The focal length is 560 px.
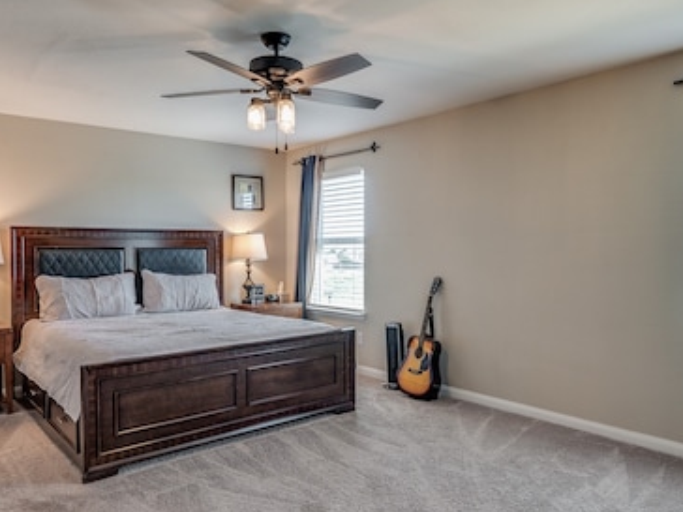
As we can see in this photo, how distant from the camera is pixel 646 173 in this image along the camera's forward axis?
361 centimetres

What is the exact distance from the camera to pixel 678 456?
3.43 meters

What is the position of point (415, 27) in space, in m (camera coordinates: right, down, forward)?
(0.39, -1.21, 2.99)

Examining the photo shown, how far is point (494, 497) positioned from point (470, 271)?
213 centimetres

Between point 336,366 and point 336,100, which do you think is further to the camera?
point 336,366

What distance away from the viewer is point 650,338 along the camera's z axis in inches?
142

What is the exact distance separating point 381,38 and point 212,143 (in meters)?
3.24

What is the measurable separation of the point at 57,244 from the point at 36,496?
2589mm

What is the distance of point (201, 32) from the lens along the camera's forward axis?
3.01 m

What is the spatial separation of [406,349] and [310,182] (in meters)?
2.12

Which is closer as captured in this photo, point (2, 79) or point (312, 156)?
point (2, 79)

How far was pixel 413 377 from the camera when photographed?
186 inches

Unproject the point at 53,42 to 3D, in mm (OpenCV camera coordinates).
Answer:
(-1622, -1202, 3130)

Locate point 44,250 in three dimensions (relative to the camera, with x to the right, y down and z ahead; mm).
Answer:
(-2587, -48, 4818)

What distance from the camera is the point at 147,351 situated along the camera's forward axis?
3422mm

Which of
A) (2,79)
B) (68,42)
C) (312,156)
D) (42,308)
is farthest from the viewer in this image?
(312,156)

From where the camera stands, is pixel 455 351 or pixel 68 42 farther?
pixel 455 351

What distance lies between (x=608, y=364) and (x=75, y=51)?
3.90m

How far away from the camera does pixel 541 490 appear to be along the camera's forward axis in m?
2.97

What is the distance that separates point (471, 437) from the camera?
3.77m

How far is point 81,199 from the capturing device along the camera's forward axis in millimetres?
5097

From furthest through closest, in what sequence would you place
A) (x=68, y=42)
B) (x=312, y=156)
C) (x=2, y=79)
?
(x=312, y=156)
(x=2, y=79)
(x=68, y=42)

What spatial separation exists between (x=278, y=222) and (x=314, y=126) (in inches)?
63.2
